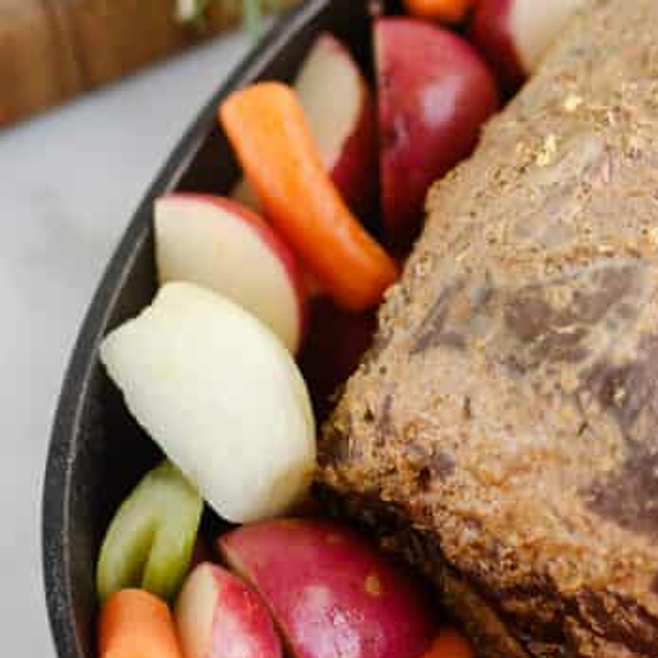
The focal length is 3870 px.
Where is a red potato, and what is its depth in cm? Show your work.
Location: (423, 114)
Edges: (402, 245), (435, 25)
Span in the image = √((435 - 402)² + (245 - 25)²) = 222 px
Physical span ≈ 5.0 cm
Depth = focal length · physical span / span in the image = 3870 · 5.0 / 222 = 87.2 cm
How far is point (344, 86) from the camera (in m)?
0.87
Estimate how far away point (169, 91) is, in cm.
99.4
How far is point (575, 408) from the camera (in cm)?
75.5
